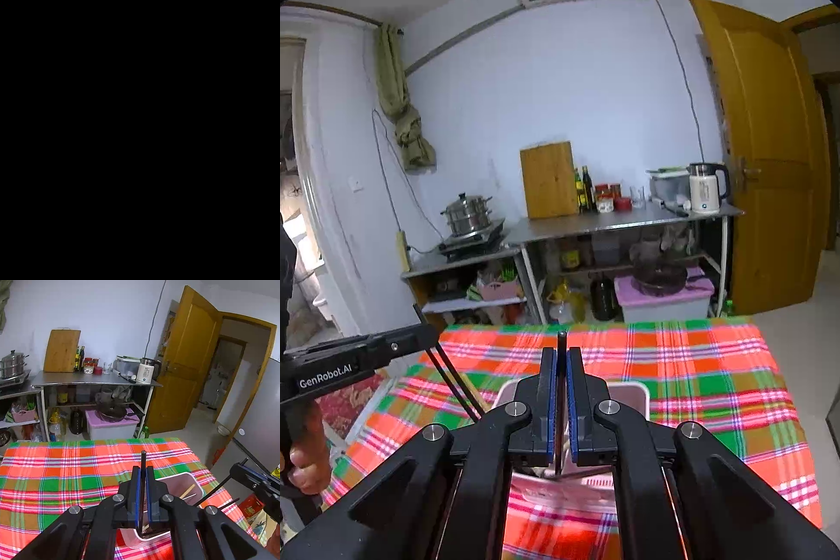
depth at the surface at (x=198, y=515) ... 0.06 m
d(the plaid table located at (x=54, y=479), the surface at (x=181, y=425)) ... 2.09 m
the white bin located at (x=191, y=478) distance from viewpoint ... 0.26 m
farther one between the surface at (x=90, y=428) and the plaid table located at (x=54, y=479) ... the surface at (x=90, y=428)
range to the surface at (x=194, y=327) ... 1.27 m
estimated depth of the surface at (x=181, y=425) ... 2.19 m
